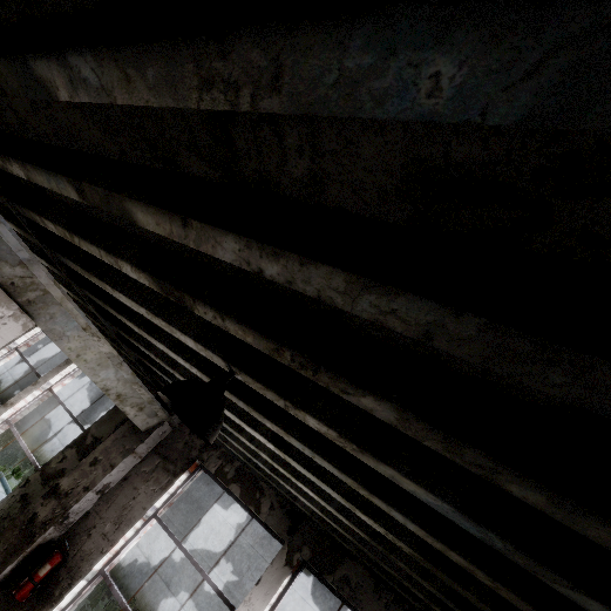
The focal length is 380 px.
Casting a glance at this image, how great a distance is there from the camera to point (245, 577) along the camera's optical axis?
12.8 metres

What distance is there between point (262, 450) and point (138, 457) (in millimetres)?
2937

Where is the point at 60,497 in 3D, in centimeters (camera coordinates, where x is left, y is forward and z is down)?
(323, 508, 255)

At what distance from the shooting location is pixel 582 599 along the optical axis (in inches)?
48.2

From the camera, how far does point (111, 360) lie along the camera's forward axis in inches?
185

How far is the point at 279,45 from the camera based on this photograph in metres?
0.67

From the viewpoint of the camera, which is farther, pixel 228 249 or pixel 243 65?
pixel 228 249

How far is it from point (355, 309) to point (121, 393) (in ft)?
16.0

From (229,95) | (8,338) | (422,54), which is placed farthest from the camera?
(8,338)

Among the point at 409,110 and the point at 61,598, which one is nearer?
the point at 409,110

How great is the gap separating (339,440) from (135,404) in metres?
4.27

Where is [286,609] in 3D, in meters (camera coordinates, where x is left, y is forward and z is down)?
(0.58, 11.94, 9.71)

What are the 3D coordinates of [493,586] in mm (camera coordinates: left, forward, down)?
(-883, 1716, 1322)

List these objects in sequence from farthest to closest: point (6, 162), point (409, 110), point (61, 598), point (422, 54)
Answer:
1. point (61, 598)
2. point (6, 162)
3. point (409, 110)
4. point (422, 54)

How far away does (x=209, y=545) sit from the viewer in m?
13.8

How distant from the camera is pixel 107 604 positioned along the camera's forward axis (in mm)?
11578

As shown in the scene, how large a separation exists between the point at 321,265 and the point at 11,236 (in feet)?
12.2

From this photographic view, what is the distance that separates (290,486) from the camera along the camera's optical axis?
372 centimetres

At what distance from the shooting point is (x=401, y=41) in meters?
0.53

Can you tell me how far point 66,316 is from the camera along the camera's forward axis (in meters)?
4.16

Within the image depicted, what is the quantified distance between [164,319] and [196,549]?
14.5 m

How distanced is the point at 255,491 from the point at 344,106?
5.03 metres

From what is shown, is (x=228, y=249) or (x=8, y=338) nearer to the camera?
(x=228, y=249)
